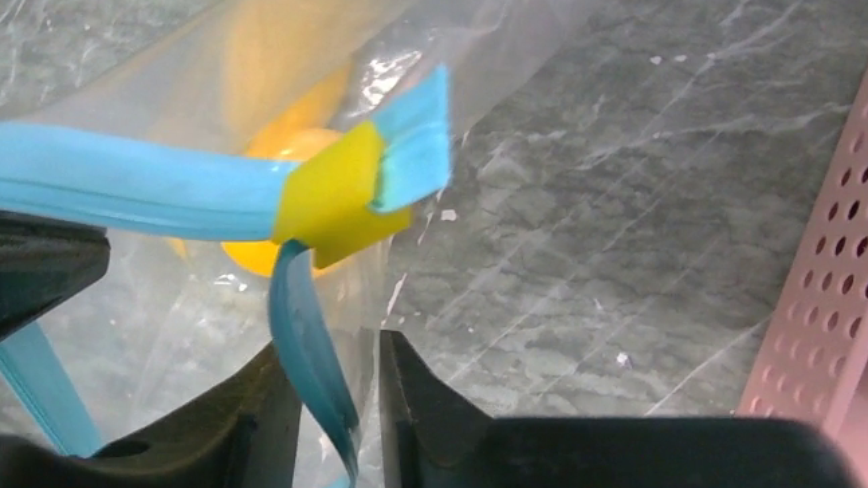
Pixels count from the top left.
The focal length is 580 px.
the pink basket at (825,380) forward separation from fingertips along the approach axis: 2.3 centimeters
lateral gap from the gripper to the pink basket: 17.3 centimeters right
